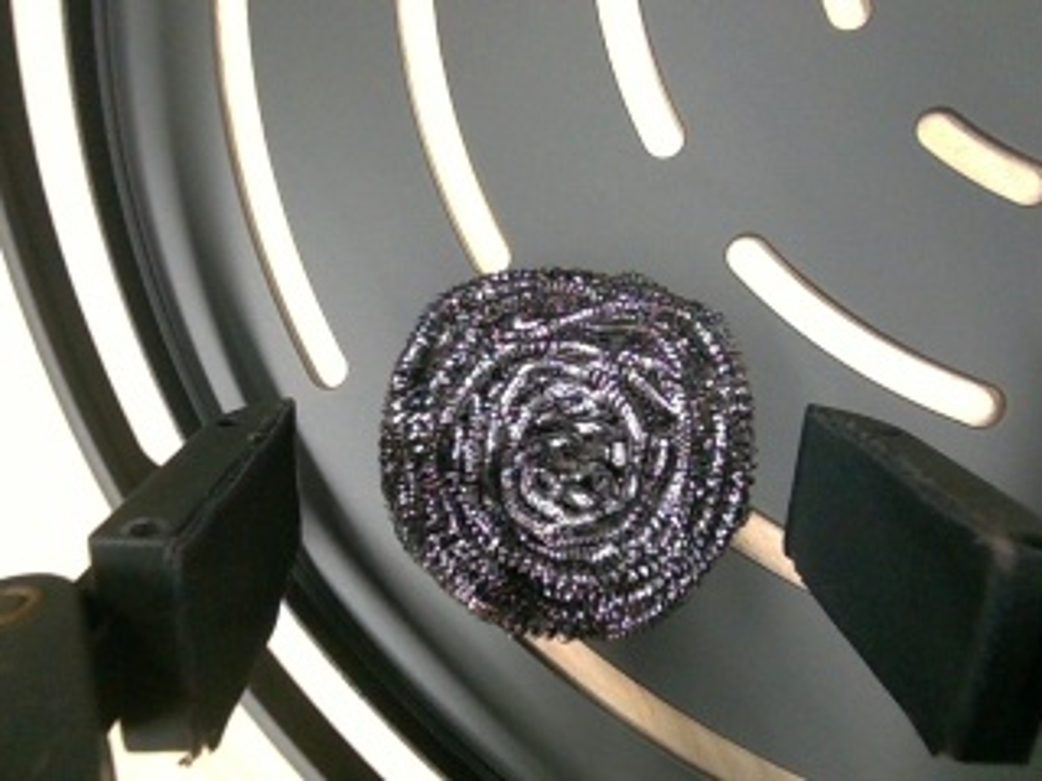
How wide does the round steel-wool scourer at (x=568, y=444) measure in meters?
0.057 meters
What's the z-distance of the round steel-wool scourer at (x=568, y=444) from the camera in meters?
0.104 meters
